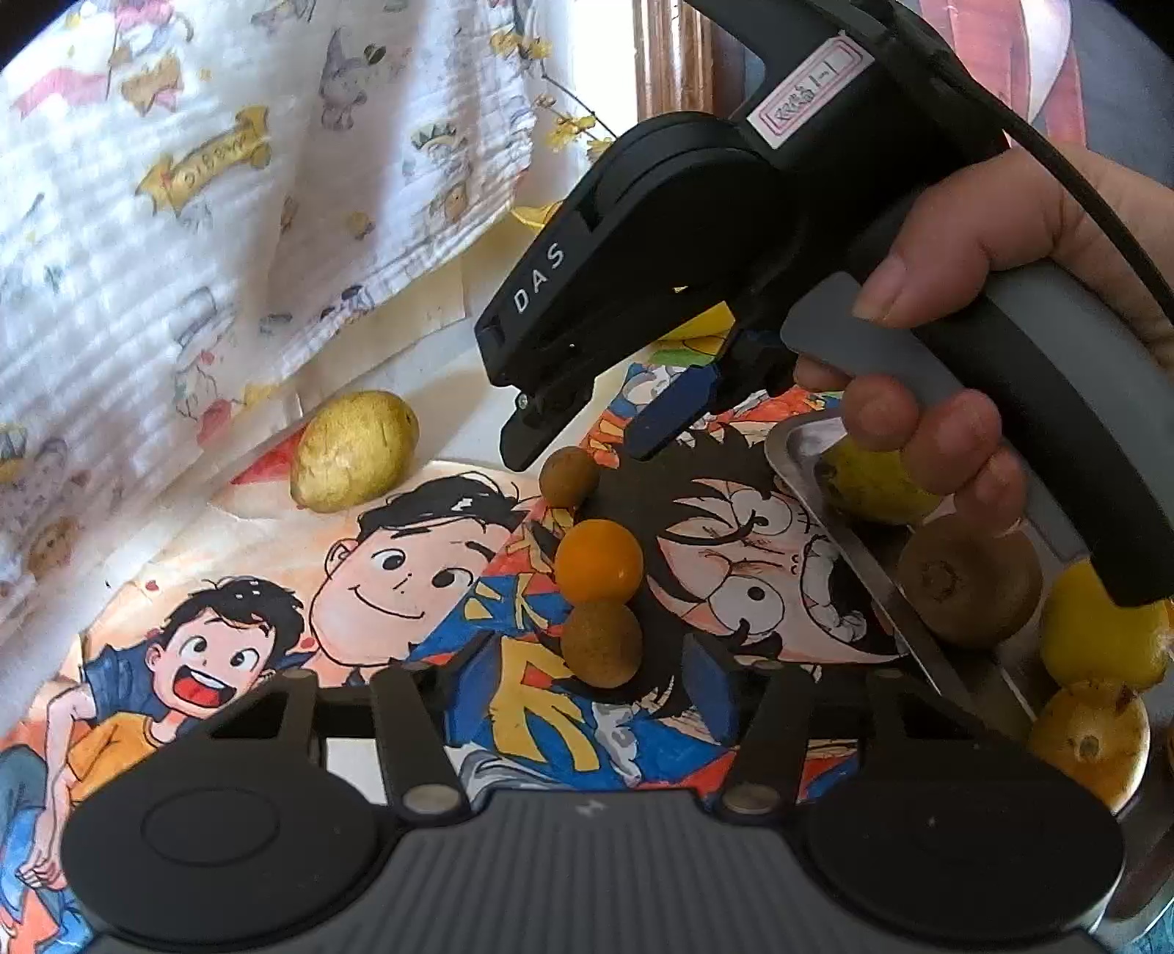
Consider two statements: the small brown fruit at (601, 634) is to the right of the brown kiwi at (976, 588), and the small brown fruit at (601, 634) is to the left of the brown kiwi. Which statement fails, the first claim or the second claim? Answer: the first claim
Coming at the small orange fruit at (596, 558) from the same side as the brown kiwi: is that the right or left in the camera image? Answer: right
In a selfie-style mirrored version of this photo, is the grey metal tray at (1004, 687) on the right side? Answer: no
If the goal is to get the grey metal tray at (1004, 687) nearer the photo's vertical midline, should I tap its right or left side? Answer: right
